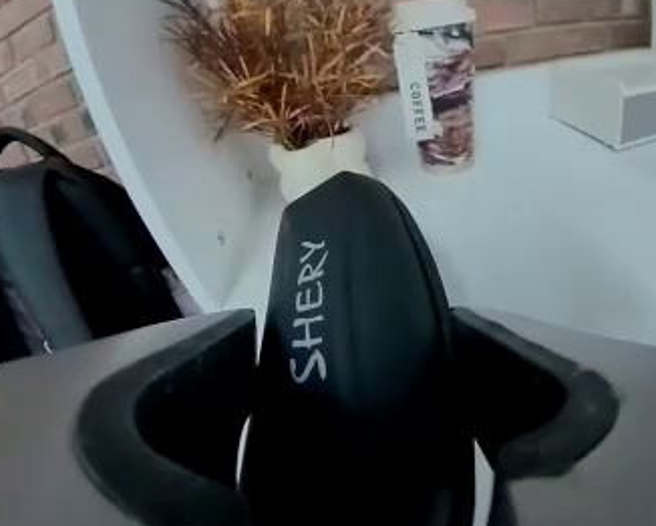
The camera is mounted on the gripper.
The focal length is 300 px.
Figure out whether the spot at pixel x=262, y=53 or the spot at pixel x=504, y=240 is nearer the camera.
the spot at pixel x=262, y=53
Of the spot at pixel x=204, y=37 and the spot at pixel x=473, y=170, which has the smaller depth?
the spot at pixel x=204, y=37
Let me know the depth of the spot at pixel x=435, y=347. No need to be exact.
10 centimetres
